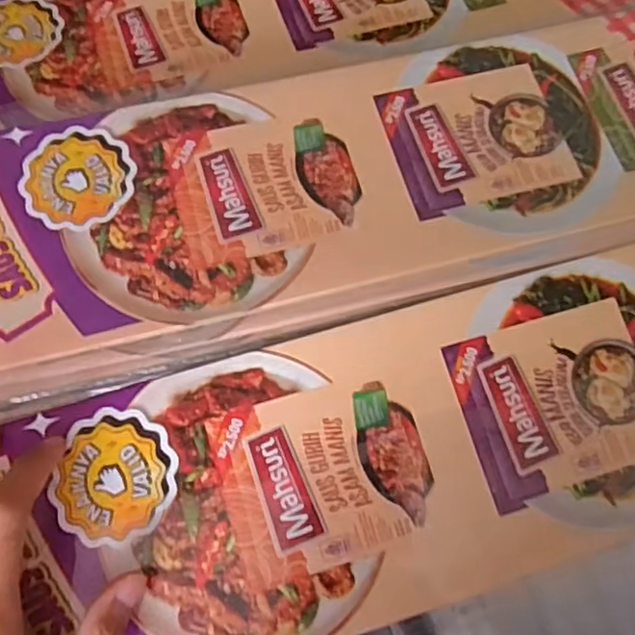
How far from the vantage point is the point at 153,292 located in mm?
288

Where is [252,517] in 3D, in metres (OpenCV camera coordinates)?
(-0.026, 0.085, 0.261)

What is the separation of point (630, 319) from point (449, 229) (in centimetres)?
9.5

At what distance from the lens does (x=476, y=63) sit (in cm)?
34.3

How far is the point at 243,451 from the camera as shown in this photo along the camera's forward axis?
270 millimetres

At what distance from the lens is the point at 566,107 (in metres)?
0.332

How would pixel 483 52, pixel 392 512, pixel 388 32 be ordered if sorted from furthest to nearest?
1. pixel 388 32
2. pixel 483 52
3. pixel 392 512

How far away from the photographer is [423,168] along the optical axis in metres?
0.318

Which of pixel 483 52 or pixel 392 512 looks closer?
pixel 392 512

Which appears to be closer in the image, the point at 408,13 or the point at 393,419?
the point at 393,419

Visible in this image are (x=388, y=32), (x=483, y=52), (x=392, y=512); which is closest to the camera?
(x=392, y=512)

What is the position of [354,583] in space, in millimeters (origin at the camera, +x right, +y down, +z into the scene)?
(16, 111, 253)

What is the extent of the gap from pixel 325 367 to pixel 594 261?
0.140m

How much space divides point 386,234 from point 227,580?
0.170m

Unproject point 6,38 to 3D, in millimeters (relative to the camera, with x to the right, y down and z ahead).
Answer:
(-179, -160, 387)

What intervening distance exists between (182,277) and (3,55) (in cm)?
19.8

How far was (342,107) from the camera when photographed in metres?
0.331

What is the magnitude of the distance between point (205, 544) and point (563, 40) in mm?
318

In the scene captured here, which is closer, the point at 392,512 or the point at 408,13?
the point at 392,512

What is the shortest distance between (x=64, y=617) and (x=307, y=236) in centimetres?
19.3

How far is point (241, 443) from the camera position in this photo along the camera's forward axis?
27.1cm

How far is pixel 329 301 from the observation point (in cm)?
28.8

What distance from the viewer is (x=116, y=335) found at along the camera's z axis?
0.282 m
